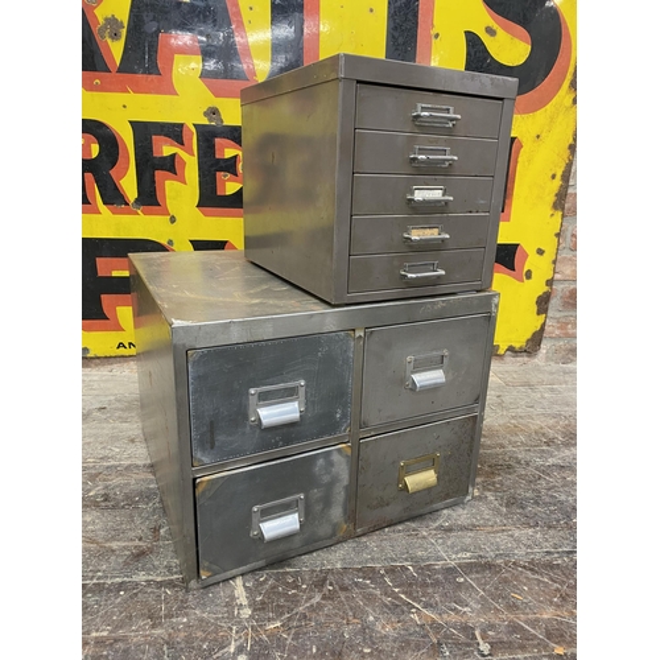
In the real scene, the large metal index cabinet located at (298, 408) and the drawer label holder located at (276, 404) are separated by 0.032 metres, point to point.
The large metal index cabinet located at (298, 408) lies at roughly 1.032 metres from the camera.
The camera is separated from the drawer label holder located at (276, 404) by 1.021 metres.
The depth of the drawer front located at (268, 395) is 1.015 metres.
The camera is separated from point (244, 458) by 1.023 metres.
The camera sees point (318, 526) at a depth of 1.116 metres.
